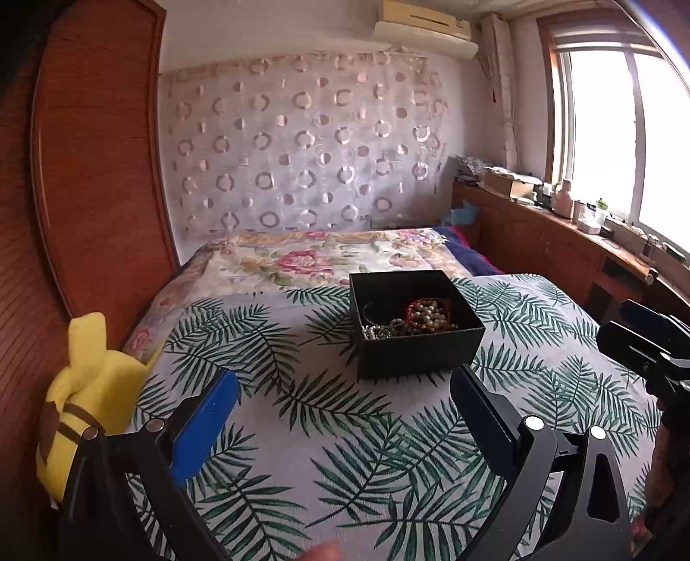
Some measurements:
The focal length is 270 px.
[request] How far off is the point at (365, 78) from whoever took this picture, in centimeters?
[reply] Roughly 154.9 centimeters
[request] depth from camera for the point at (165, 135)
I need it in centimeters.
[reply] Roughly 148.5 centimeters
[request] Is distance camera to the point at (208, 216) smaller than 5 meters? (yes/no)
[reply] Yes
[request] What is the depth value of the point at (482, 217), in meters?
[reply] Roughly 1.778 meters
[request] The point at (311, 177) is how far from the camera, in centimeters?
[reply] Roughly 192.1 centimeters
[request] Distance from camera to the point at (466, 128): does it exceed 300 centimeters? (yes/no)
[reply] No
